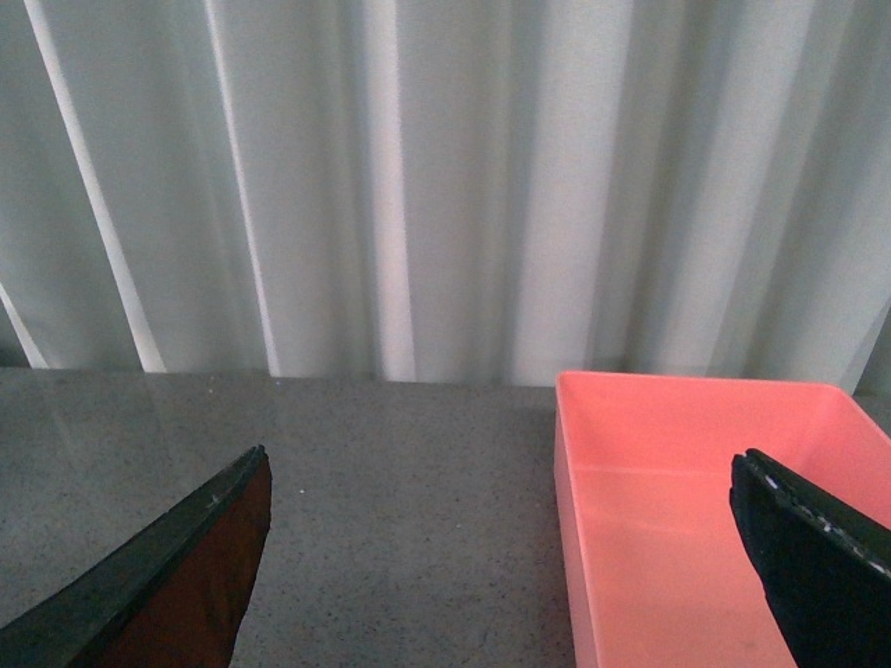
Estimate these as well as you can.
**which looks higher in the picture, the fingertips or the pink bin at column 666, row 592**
The fingertips are higher in the picture.

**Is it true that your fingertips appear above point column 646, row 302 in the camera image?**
No.

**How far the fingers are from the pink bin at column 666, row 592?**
I'd put it at 39.6 centimeters.

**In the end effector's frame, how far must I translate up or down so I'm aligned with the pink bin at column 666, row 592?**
It's 30.7 centimeters down.

